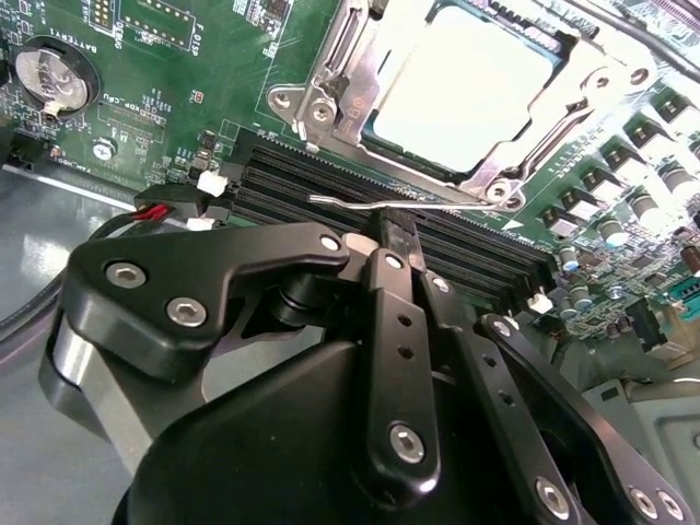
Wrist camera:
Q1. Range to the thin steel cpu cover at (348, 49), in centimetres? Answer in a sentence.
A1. In this image, the depth of the thin steel cpu cover at (348, 49) is roughly 12.1 cm.

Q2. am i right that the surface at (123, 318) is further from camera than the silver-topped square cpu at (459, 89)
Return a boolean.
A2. false

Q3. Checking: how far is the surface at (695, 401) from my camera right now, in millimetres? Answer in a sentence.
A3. The camera is separated from the surface at (695, 401) by 181 mm.

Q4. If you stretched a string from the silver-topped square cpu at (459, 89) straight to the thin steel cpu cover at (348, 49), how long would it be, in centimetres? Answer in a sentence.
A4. From the silver-topped square cpu at (459, 89) to the thin steel cpu cover at (348, 49) it is 3.4 cm.

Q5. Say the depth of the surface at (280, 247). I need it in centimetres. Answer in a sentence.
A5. The surface at (280, 247) sits 10.1 cm from the camera.

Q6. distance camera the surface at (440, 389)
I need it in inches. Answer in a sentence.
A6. The camera is separated from the surface at (440, 389) by 3.5 in.

